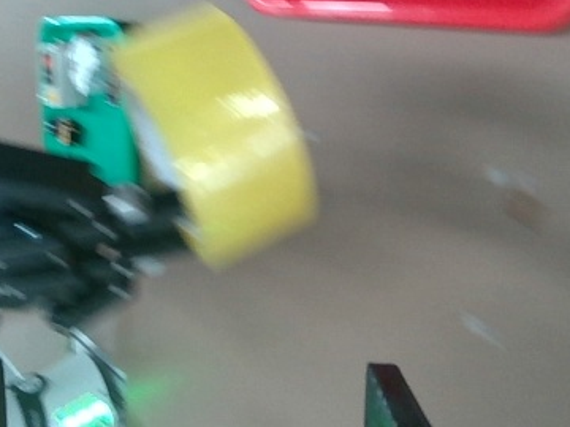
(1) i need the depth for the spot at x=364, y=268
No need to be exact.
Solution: 61 centimeters
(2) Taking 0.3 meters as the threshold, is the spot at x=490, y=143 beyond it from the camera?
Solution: yes
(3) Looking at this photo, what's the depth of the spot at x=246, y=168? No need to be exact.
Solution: 31 centimeters
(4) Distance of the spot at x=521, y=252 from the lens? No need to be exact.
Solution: 49 centimeters
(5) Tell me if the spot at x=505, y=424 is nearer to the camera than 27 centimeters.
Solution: no
